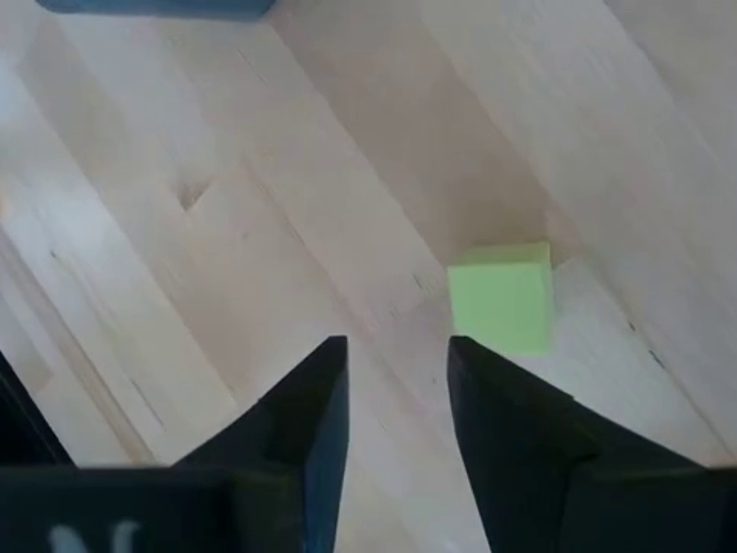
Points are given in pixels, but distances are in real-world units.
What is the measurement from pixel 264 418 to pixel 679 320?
147mm

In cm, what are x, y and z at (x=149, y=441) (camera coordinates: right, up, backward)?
(-13.9, -10.5, -30.9)

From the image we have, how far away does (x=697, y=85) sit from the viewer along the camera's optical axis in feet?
0.470

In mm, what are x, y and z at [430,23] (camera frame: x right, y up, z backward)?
(21, 87, -170)

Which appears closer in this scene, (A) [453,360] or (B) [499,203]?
(A) [453,360]

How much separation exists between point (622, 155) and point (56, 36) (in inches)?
10.99

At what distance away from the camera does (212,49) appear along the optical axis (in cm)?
21.4

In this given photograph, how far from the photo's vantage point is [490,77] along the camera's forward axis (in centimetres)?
16.7

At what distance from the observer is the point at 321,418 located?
0.067m

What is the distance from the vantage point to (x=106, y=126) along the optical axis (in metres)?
0.256

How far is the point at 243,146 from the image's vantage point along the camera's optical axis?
0.718 feet

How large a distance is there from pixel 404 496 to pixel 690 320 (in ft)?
0.461

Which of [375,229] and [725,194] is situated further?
[375,229]

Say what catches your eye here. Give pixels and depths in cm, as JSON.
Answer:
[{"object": "green block", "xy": [502, 300], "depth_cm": 16.6}]

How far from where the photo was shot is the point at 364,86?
7.35 inches

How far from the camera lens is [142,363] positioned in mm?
292

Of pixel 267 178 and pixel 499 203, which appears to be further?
pixel 267 178

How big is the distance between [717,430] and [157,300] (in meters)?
0.257
